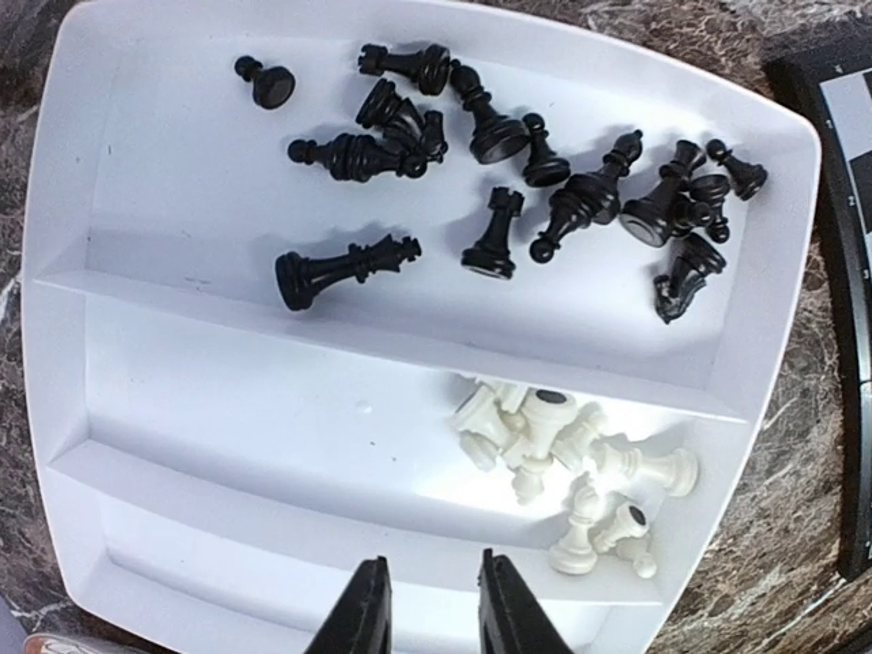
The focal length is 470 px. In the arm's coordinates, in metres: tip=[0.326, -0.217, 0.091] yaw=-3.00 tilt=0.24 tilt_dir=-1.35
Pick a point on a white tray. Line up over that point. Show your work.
White tray: at (237, 448)
Spot straight below the gripper: (437, 440)
Error right in the picture ≈ -0.080 m
Error up in the picture ≈ -0.007 m
Picture right, in the arm's axes = (cos(yaw), sin(yaw)) = (cos(-3.00), sin(-3.00)) = (-0.990, -0.141)
Picture up, in the arm's axes = (-sin(yaw), cos(yaw)) = (0.141, -0.990)
Move = error right × picture right + error up × picture up = -0.080 × (-0.990, -0.141) + (-0.007) × (0.141, -0.990) = (0.078, 0.018) m
Goal = tip + move = (0.326, -0.217) + (0.078, 0.018) = (0.404, -0.199) m
Distance to move = √(0.078² + 0.018²) = 0.080 m
Lined up already (within 0.02 m)? 0.080 ≥ 0.02, so no
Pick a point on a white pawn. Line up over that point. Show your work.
White pawn: at (628, 523)
Spot straight below the gripper: (437, 440)
Error right in the picture ≈ 0.074 m
Error up in the picture ≈ -0.034 m
Picture right, in the arm's axes = (cos(yaw), sin(yaw)) = (cos(-3.00), sin(-3.00)) = (-0.990, -0.141)
Picture up, in the arm's axes = (-sin(yaw), cos(yaw)) = (0.141, -0.990)
Move = error right × picture right + error up × picture up = 0.074 × (-0.990, -0.141) + (-0.034) × (0.141, -0.990) = (-0.078, 0.023) m
Goal = tip + move = (0.326, -0.217) + (-0.078, 0.023) = (0.248, -0.194) m
Distance to move = √((-0.078)² + 0.023²) = 0.081 m
Lined up already (within 0.02 m)? 0.081 ≥ 0.02, so no
